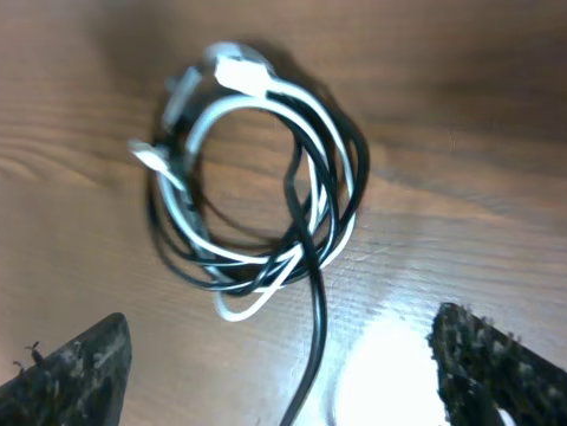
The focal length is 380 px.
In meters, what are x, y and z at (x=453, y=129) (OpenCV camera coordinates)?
(0.078, -0.038, 0.177)

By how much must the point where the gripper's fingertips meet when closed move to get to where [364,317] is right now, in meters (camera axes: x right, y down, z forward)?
(0.044, 0.019, 0.104)

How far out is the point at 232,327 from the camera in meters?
0.24

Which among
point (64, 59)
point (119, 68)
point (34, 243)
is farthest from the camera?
point (34, 243)

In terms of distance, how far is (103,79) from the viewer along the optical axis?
0.28 m

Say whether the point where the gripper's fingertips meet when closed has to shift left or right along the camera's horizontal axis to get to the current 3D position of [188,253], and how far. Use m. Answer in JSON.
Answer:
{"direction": "left", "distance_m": 0.059}

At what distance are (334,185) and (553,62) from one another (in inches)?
4.16

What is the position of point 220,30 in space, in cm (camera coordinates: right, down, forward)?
(-3.9, -11.2, 23.2)

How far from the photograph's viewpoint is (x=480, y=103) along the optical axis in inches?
6.76

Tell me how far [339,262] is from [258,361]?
0.265 feet

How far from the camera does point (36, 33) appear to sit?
0.32 metres

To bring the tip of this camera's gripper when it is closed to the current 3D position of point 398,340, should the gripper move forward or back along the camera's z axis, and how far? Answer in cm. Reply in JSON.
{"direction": "forward", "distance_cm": 9.6}

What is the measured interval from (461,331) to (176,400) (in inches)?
8.91

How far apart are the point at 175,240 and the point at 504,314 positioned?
0.625 ft

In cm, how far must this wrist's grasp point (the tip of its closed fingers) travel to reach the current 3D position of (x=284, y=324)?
12.8

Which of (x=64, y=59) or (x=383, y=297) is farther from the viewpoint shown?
(x=64, y=59)

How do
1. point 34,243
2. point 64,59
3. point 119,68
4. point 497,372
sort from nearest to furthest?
point 497,372
point 119,68
point 64,59
point 34,243

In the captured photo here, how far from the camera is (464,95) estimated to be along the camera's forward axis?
174 millimetres

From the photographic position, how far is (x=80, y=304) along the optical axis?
300 mm

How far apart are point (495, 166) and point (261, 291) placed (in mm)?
136

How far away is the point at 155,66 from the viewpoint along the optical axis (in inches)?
10.08

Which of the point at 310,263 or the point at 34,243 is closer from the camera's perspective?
the point at 310,263

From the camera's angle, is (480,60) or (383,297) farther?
(383,297)

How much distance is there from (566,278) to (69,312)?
1.088 feet

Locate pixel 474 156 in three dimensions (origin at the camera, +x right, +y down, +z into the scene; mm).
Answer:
(86, -25, 174)

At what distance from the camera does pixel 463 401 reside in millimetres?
90

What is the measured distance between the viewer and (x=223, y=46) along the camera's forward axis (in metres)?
0.23
